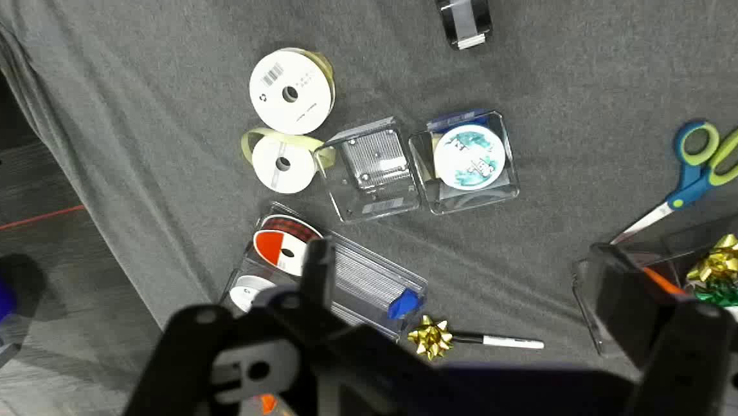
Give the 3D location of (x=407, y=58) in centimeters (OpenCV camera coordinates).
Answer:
(4.5, -17.3, 54.7)

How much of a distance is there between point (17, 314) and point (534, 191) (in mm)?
2315

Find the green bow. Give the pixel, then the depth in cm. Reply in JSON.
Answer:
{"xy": [728, 295], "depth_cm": 50.4}

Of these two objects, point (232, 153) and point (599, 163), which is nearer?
point (599, 163)

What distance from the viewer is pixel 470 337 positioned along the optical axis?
707mm

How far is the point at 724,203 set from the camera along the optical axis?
0.555 metres

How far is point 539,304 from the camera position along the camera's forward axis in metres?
0.664

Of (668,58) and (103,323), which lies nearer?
(668,58)

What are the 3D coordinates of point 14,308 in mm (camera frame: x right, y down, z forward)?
(-1517, 429, 2048)

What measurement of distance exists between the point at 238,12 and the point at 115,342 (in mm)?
1933

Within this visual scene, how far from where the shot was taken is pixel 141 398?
84mm

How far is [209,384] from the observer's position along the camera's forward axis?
9.1cm

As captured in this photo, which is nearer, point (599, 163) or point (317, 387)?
point (317, 387)

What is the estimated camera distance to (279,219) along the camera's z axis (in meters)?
0.644

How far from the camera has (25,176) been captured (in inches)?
66.74

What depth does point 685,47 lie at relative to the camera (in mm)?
490

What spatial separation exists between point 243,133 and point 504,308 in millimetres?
440

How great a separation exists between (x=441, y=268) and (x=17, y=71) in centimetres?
64.0
